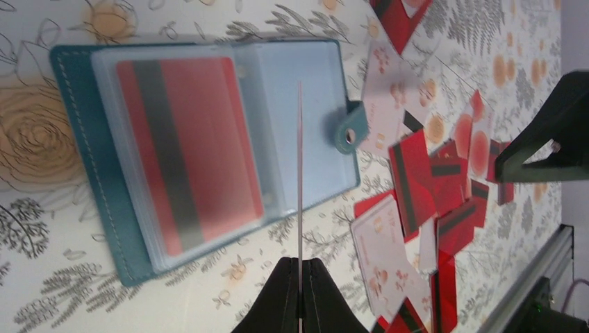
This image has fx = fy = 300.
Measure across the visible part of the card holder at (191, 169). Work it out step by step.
True size ~ 14.7 cm
Opposite edges: (86, 168), (344, 87)
Size in the image = sqrt((344 - 86)**2 + (168 - 87)**2) = 270 px
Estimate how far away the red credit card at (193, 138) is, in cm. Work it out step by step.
True size ~ 8.5 cm
Opposite edges: (173, 59), (219, 235)
Size in the image = sqrt((219 - 173)**2 + (235 - 59)**2) = 182 px
Depth = focal length * true size / size in the image = 300 * 8.5 / 182 = 14.0 cm
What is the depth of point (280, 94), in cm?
16.7
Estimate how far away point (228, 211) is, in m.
0.151
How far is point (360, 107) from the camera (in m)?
0.202
